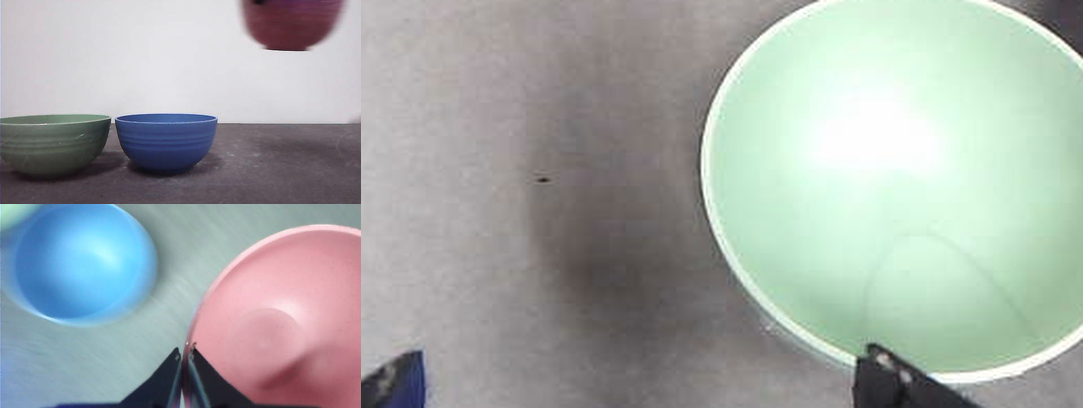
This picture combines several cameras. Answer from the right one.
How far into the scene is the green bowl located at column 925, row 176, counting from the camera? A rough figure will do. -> ~40 cm
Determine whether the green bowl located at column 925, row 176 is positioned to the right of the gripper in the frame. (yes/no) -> yes
